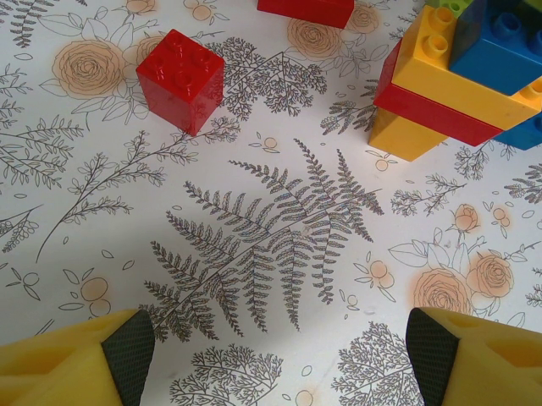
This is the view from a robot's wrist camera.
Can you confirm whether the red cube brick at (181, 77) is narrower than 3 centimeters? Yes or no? no
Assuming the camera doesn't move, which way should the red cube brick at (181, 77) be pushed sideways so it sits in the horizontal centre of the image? right
